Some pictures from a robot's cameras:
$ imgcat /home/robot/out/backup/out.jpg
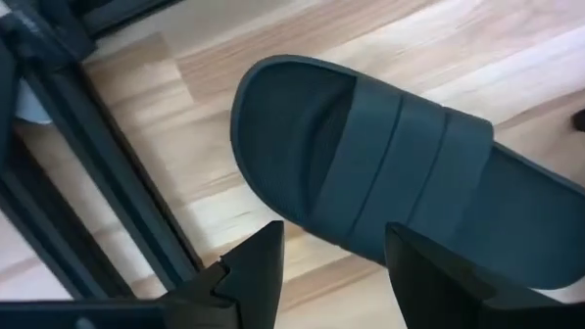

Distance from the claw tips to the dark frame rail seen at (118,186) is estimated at 15.8 centimeters.
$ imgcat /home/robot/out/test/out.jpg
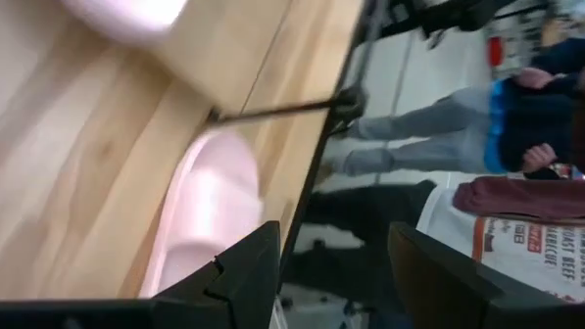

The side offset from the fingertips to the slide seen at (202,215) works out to 11.5 centimeters left.
